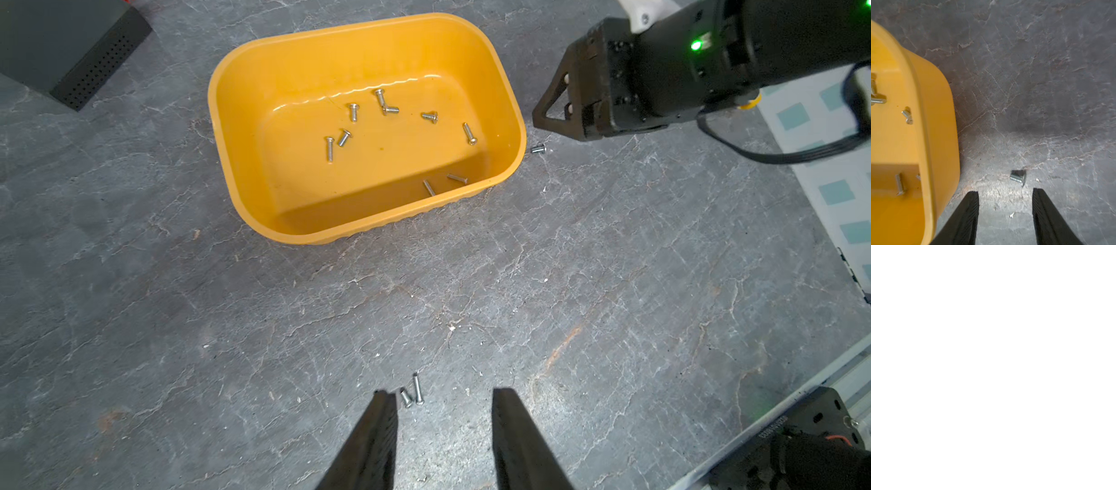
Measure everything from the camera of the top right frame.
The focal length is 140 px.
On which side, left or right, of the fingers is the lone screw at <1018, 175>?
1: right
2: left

1

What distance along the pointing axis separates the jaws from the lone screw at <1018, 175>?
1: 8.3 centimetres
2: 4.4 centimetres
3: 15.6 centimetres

2

